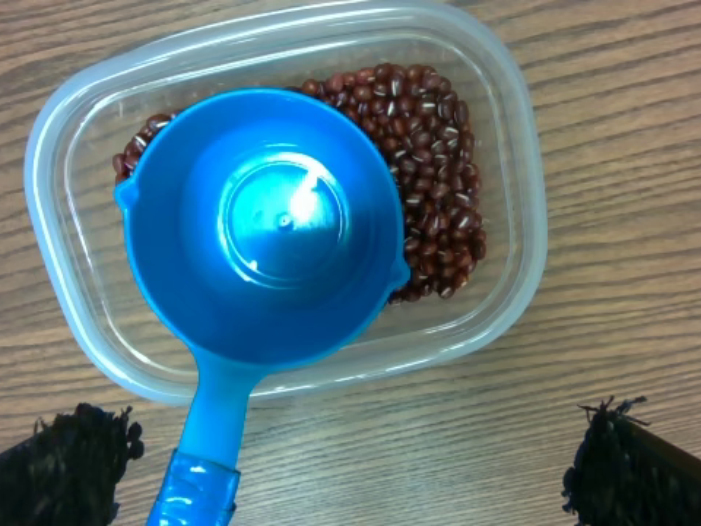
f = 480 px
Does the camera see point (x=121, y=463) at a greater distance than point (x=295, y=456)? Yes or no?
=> no
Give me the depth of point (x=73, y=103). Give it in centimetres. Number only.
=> 14
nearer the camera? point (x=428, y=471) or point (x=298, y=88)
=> point (x=298, y=88)
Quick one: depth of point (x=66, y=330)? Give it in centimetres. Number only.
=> 23
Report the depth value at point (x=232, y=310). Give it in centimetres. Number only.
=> 17
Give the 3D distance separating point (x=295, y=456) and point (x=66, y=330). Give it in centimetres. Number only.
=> 13
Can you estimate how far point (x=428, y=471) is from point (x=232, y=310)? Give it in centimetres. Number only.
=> 15
